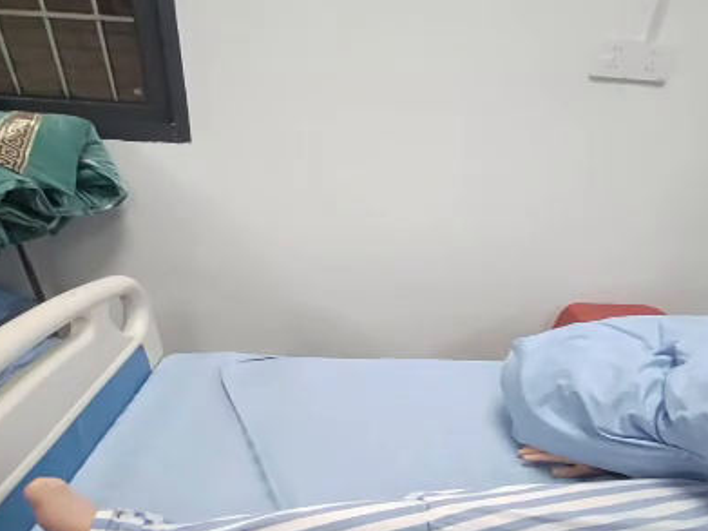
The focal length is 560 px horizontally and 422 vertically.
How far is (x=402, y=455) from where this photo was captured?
0.817m

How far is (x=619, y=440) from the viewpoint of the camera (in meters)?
0.695

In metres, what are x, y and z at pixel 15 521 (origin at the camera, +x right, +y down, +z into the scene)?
(-0.393, 0.386, 0.593)

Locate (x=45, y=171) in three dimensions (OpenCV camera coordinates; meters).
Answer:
(-0.573, -0.208, 1.186)

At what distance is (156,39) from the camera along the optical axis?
4.612 ft

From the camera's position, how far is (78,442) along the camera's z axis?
76.5cm

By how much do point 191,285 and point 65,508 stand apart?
1042 millimetres

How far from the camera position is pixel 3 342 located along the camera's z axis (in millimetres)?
647

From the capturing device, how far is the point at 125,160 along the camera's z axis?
149.4cm

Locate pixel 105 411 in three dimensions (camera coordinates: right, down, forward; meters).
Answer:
(-0.392, 0.306, 0.863)

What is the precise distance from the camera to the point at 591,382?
72.4 cm

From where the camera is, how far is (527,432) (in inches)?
32.87

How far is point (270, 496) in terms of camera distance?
2.313 feet
